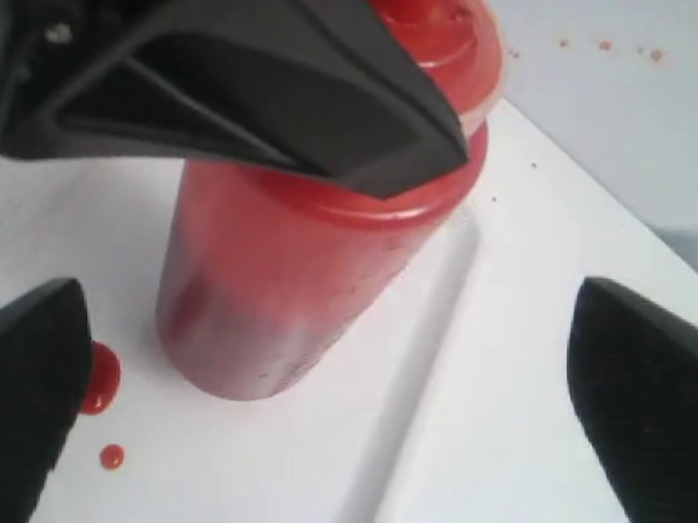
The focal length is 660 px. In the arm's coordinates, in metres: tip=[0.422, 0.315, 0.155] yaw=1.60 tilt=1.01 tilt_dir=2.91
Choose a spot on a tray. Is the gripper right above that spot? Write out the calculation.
Tray: pixel (253, 457)
Where the gripper would land: (143, 498)
Error right in the picture ≈ 0.042 m
Error up in the picture ≈ 0.017 m
Picture right, in the arm's axes = (cos(yaw), sin(yaw)) = (cos(1.60), sin(1.60)) = (-0.029, 1.000)
Picture up, in the arm's axes = (-sin(yaw), cos(yaw)) = (-1.000, -0.029)
Move = error right · picture right + error up · picture up = 0.042 · (-0.029, 1.000) + 0.017 · (-1.000, -0.029) = (-0.018, 0.042) m
New position = tip + move = (0.422, 0.315) + (-0.018, 0.042) = (0.404, 0.357) m
Length of the move = √((-0.018)² + 0.042²) = 0.046 m
Lined up (within 0.02 m)? 0.046 ≥ 0.02, so no
